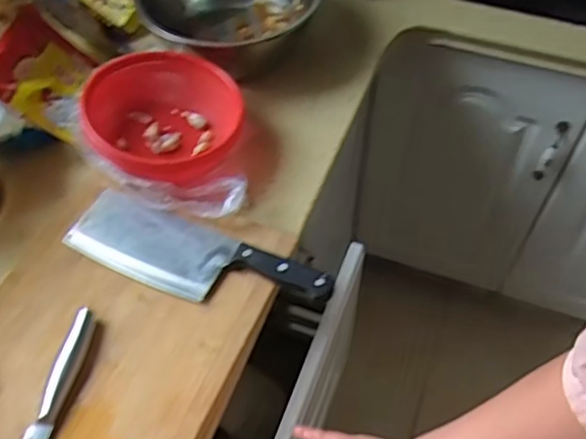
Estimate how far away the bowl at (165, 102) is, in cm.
66.9
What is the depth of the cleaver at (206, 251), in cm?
60.3
